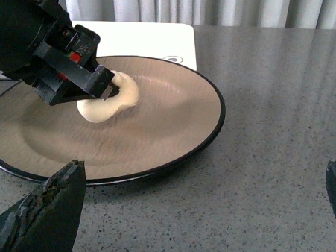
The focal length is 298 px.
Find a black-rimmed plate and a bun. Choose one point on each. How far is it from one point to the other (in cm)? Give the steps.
Black-rimmed plate: at (175, 121), depth ≈ 30.0 cm
Bun: at (113, 104), depth ≈ 28.7 cm
Offset in the image plane ≈ 6.3 cm
Depth offset = 30.0 - 28.7 = 1.3 cm
Distance = √(offset in the image plane² + depth offset²) = √(6.3² + 1.3²) = 6.4 cm
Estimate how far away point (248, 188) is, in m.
0.258
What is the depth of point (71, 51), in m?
0.228
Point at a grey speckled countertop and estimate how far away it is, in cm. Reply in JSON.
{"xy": [293, 106], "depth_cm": 38.3}
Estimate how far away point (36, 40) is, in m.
0.210
